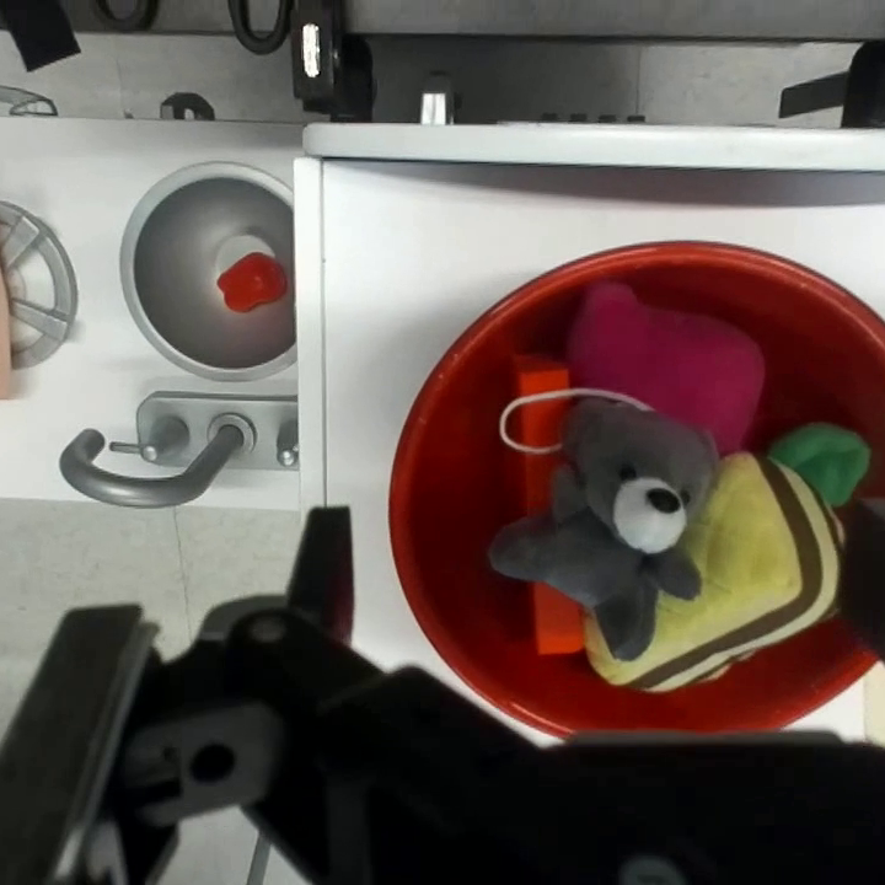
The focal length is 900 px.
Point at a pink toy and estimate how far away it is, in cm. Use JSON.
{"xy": [655, 354], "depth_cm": 26.1}
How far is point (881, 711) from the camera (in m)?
0.327
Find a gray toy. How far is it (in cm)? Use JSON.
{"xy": [633, 483], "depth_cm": 23.3}
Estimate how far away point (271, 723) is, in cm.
10.8
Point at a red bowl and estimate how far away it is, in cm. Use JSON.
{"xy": [847, 379], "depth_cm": 26.6}
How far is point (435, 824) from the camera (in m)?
0.082
